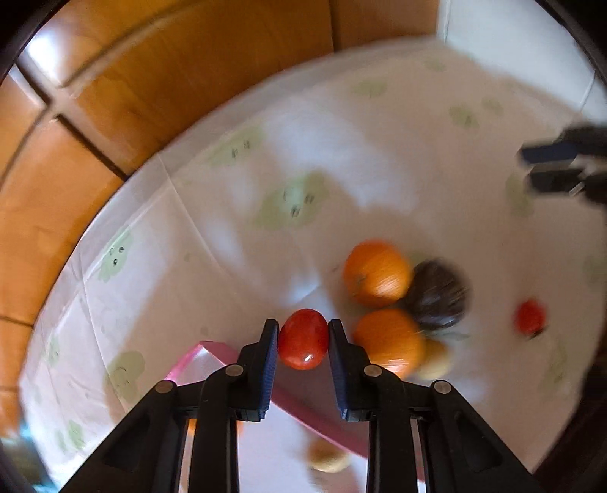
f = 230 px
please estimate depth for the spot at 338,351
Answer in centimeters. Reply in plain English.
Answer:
The depth of the spot at 338,351 is 9.1 centimeters.
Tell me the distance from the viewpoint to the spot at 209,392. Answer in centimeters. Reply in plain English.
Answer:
In camera coordinates, the spot at 209,392 has a depth of 6.0 centimeters.
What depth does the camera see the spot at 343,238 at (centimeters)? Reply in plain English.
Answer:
The distance between the lens and the spot at 343,238 is 16.2 centimeters.
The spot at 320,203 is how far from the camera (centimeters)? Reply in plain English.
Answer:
Along the camera's viewing axis, the spot at 320,203 is 17.3 centimeters out.
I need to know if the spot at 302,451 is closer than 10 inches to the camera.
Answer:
yes
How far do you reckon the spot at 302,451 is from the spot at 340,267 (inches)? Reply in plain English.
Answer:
The vector from the spot at 302,451 to the spot at 340,267 has a length of 5.0 inches.
